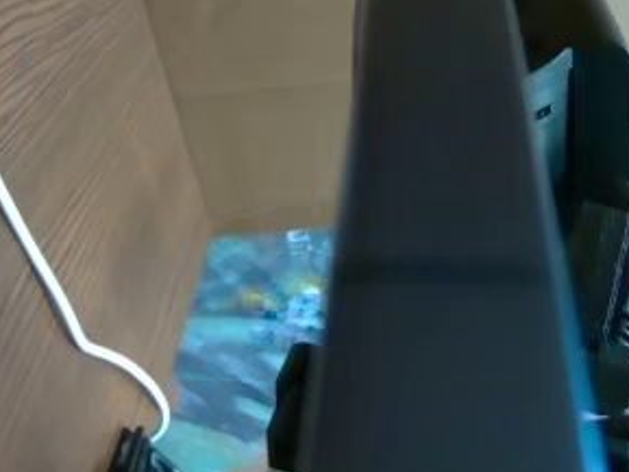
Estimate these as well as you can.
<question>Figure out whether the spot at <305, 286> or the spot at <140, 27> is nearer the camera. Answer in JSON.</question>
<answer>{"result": "spot at <140, 27>"}</answer>
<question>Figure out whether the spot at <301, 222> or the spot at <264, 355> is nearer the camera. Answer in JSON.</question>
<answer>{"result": "spot at <301, 222>"}</answer>
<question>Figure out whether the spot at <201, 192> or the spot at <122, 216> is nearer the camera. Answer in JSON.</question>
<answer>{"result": "spot at <122, 216>"}</answer>
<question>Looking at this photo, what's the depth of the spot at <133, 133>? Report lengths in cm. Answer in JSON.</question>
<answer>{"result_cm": 76.0}</answer>
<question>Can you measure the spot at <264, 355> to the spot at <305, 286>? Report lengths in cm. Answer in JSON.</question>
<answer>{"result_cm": 16.2}</answer>
